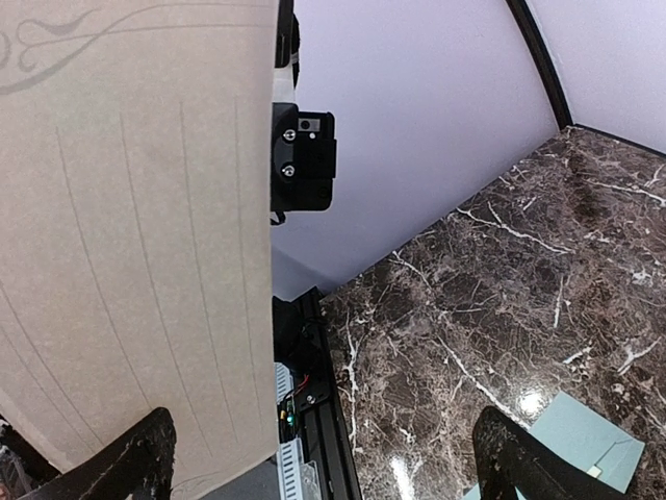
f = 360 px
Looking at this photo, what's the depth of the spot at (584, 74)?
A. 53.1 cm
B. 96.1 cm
A
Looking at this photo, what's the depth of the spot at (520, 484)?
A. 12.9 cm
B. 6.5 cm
B
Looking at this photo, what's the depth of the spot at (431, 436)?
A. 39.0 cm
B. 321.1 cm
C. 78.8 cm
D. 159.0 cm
A
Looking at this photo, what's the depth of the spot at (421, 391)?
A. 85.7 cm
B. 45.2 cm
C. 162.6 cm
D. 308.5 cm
B
